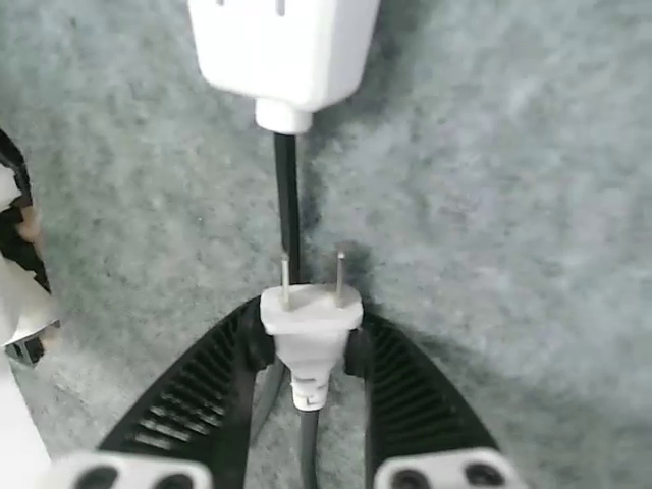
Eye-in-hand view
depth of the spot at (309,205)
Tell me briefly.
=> Depth: 10.9 cm.
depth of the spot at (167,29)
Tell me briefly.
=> Depth: 10.7 cm.
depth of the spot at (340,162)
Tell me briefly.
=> Depth: 10.0 cm.
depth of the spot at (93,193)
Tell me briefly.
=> Depth: 14.8 cm.
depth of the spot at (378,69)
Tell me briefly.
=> Depth: 8.7 cm.
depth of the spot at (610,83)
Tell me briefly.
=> Depth: 7.0 cm.
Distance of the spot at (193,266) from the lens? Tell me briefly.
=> Maybe 13.9 cm.
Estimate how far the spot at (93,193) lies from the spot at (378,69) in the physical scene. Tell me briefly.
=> Straight line: 10.6 cm.
